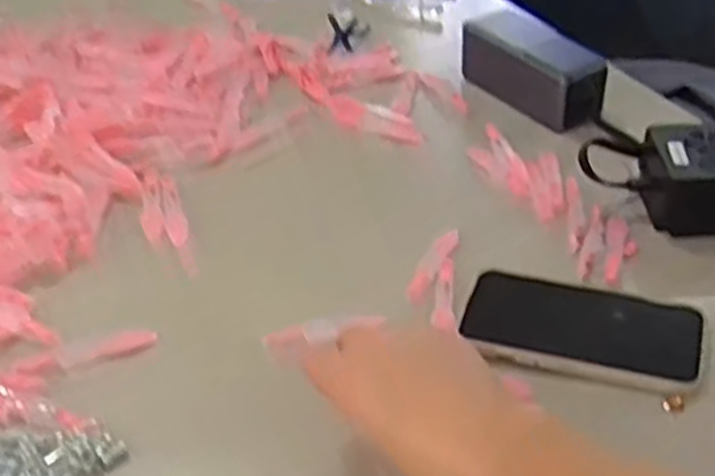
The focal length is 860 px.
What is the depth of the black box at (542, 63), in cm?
70.9
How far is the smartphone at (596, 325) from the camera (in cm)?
51.6
